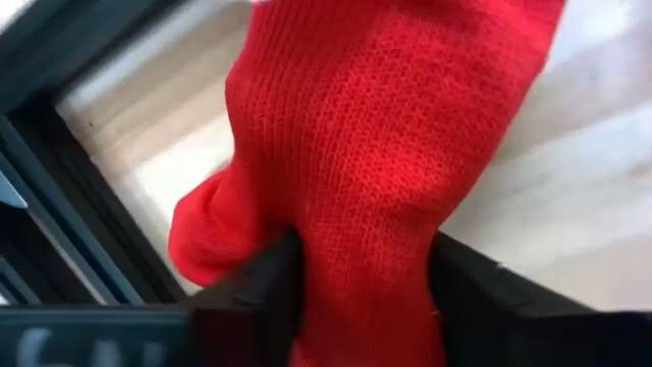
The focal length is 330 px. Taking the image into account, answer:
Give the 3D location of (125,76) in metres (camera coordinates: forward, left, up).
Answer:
(0.128, 0.079, 0.043)

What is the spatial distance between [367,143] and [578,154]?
0.077 metres

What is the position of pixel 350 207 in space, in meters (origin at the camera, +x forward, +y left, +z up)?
(0.077, -0.005, -0.005)

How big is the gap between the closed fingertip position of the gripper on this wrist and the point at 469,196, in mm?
43

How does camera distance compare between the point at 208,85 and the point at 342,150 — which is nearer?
the point at 342,150

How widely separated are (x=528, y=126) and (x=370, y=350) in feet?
0.273

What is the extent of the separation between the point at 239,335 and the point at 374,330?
44mm

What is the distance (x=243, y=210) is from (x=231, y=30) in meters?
0.065

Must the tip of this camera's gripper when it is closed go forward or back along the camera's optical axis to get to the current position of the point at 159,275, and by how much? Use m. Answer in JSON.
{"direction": "forward", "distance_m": 0.049}

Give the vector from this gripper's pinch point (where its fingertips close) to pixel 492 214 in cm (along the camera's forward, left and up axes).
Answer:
(0.7, -4.8, 0.9)

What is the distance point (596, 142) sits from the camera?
0.102 meters

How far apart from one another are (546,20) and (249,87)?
69mm

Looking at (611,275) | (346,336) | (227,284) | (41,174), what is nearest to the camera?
(227,284)

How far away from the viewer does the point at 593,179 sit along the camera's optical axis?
0.106 m

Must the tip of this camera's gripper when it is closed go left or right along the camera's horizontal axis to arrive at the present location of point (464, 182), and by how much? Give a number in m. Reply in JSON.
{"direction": "right", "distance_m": 0.022}

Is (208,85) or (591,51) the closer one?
(591,51)

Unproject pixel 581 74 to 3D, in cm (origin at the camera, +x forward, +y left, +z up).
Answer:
(9.7, -7.5, 3.3)

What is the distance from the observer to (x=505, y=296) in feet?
0.200

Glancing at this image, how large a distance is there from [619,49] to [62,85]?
19.6 cm

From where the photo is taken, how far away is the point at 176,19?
0.386 feet

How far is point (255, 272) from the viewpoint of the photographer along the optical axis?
7.1 cm

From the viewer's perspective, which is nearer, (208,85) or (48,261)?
(208,85)

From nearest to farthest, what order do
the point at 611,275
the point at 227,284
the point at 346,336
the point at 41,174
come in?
the point at 227,284, the point at 346,336, the point at 611,275, the point at 41,174

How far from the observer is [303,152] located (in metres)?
0.076

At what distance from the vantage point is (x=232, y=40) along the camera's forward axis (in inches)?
4.53

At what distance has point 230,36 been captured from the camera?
115 mm

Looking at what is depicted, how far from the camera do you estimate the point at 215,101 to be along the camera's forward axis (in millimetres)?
124
